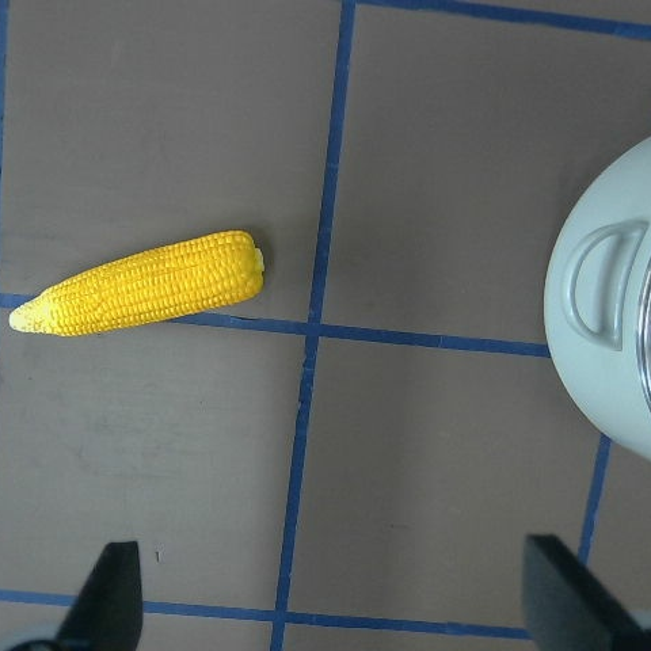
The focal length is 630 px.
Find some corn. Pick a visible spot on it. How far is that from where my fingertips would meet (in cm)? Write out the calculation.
Where the fingertips would meet: pixel (326, 552), depth ≈ 16.0 cm
Corn: pixel (145, 285), depth ≈ 42.0 cm
Ahead = object depth − fingertip depth = 42.0 − 16.0 = 26.0 cm
Right of the fingertips ≈ -10.2 cm
Down from the fingertips ≈ -8.5 cm
Total distance = √(ahead² + right² + down²) = √(26.0² + (-10.2)² + (-8.5)²) = 29.2 cm
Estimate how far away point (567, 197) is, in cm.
46.2
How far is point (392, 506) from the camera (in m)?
0.496
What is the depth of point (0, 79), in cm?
43.8
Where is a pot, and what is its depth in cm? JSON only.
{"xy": [613, 339], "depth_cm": 35.3}
